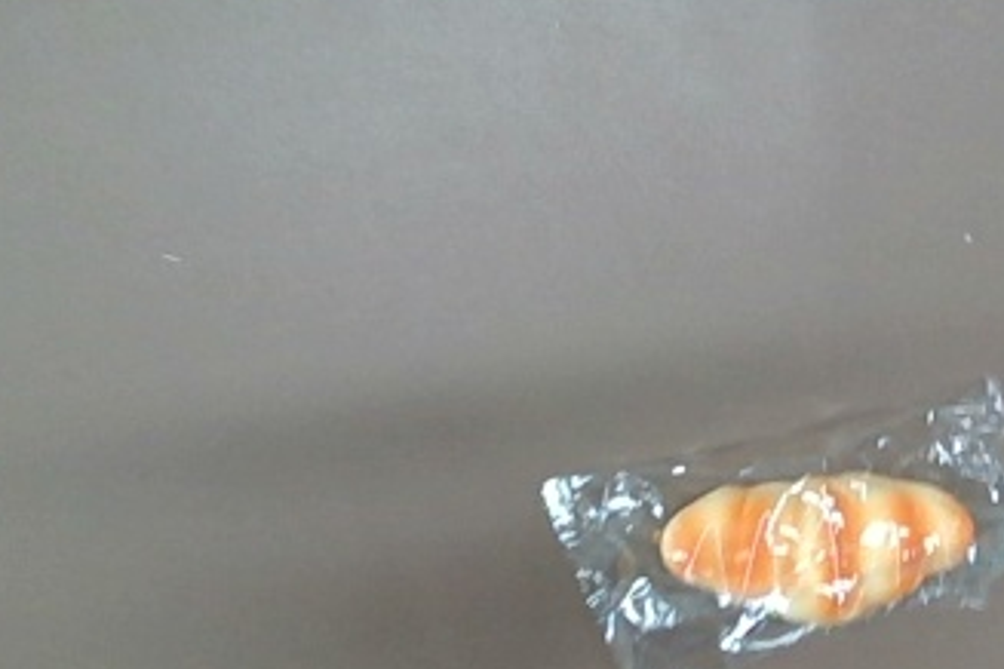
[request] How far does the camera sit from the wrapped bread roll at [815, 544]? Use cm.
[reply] Roughly 49.9 cm from the viewpoint.
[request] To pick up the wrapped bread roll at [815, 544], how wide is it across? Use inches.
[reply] Something like 2.5 in.
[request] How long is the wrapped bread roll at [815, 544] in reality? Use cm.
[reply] About 13.4 cm, I think.
